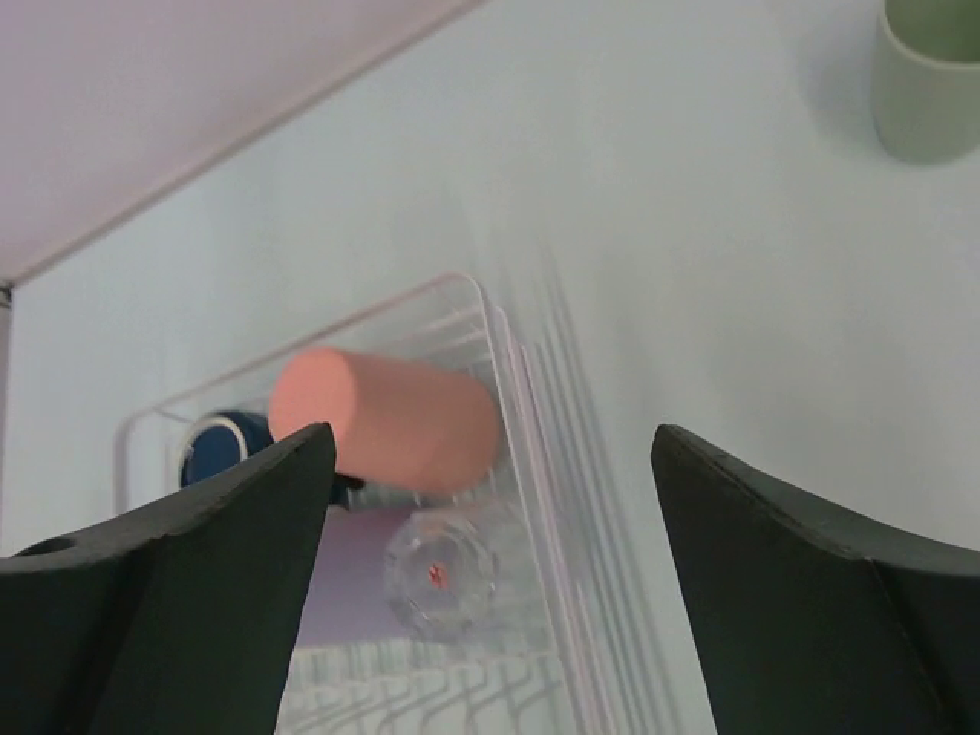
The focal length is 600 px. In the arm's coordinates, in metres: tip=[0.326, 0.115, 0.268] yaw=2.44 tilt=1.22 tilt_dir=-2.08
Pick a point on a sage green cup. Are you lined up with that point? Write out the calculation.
Sage green cup: pixel (916, 100)
Going straight down, the gripper lands at: (685, 500)
Error right in the picture ~ 0.138 m
Error up in the picture ~ 0.177 m
Picture right, in the arm's axes = (cos(yaw), sin(yaw)) = (cos(2.44), sin(2.44)) = (-0.764, 0.645)
Picture up, in the arm's axes = (-sin(yaw), cos(yaw)) = (-0.645, -0.764)
Move = error right * picture right + error up * picture up = 0.138 * (-0.764, 0.645) + 0.177 * (-0.645, -0.764) = (-0.220, -0.046) m
New position = tip + move = (0.326, 0.115) + (-0.220, -0.046) = (0.106, 0.069) m
Length of the move = sqrt((-0.220)**2 + (-0.046)**2) = 0.225 m
Lined up (within 0.02 m)? 0.225 >= 0.02, so no
